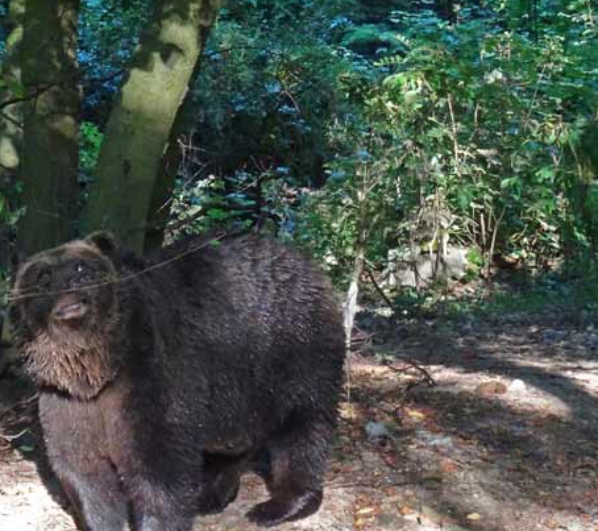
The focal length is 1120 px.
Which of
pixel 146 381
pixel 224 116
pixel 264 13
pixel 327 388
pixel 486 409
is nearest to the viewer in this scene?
pixel 146 381

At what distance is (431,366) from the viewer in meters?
8.07

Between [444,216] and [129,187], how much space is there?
4743 mm

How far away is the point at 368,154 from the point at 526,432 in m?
3.34

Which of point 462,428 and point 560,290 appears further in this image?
point 560,290

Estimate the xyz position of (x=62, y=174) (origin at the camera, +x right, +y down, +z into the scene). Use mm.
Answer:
(-1419, -545, 6689)

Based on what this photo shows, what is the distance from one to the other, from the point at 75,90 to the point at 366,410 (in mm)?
2655

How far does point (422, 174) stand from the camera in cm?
1005

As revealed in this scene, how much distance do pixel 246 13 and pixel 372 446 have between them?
430 inches

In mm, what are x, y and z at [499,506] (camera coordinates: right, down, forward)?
(1023, 1229, 5711)

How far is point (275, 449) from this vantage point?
5.80m

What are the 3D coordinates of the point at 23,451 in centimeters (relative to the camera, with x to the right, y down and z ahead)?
(-153, 103, 617)

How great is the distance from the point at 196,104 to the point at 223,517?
8847mm

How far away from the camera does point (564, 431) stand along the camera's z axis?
6681mm

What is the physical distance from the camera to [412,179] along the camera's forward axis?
1016 centimetres

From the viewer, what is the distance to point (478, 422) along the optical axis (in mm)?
6766

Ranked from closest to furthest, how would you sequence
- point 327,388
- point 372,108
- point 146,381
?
1. point 146,381
2. point 327,388
3. point 372,108

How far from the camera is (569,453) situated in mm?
6383

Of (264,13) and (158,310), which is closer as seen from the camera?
(158,310)

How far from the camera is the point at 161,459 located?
501 centimetres

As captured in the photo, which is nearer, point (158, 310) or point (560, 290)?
point (158, 310)

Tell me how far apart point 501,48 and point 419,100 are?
6.61 feet

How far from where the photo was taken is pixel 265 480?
6.06 m
